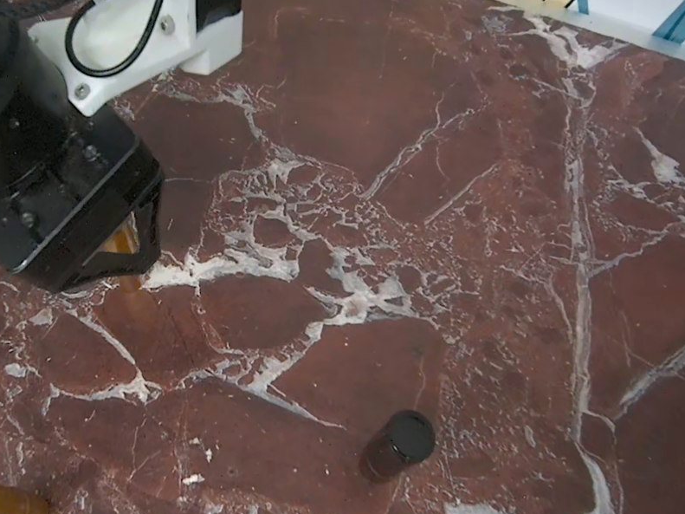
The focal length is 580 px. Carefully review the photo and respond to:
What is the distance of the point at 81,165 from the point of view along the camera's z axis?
0.203m

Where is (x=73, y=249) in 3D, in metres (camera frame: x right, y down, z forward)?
(-0.103, -0.003, 0.208)

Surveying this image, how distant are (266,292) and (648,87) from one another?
0.311m

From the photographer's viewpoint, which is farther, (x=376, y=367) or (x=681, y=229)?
(x=681, y=229)

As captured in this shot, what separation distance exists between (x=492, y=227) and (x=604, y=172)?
88 mm

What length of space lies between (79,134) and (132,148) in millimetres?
23

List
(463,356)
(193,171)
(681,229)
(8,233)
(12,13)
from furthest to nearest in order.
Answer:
(681,229) > (193,171) > (463,356) > (8,233) > (12,13)

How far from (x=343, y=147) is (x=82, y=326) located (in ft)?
0.669

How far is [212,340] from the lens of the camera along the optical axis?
1.113 feet

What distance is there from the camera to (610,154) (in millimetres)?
431

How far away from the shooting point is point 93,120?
209mm

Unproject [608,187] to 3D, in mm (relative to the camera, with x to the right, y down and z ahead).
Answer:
(167, -44, 420)

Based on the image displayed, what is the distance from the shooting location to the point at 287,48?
1.435ft

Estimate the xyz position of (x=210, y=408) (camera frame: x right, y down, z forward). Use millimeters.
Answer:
(-75, 79, 323)

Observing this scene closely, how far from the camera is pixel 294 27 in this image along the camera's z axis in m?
0.447

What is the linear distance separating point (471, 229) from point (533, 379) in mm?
91

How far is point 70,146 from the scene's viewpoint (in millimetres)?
205

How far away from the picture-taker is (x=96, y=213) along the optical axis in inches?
8.23

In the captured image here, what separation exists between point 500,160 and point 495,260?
71mm

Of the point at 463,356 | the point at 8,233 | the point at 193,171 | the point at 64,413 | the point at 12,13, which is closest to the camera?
the point at 12,13

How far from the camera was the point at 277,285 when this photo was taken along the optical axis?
35.9 centimetres

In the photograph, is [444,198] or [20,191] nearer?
[20,191]

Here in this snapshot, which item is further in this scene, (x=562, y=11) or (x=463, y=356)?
(x=562, y=11)
